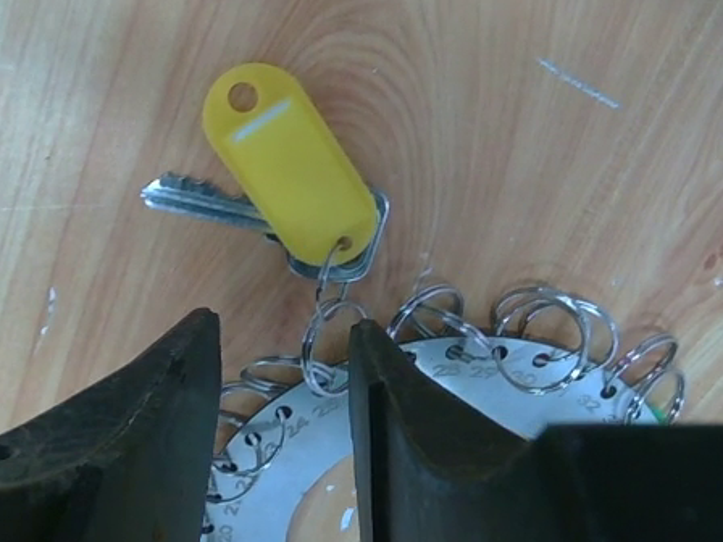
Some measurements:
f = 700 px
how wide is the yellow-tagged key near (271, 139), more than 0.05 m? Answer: No.
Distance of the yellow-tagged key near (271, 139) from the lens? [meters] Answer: The yellow-tagged key near (271, 139) appears at a camera distance of 0.145 m.
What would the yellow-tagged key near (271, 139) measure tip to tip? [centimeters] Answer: From one end to the other, the yellow-tagged key near (271, 139) is roughly 4.9 cm.
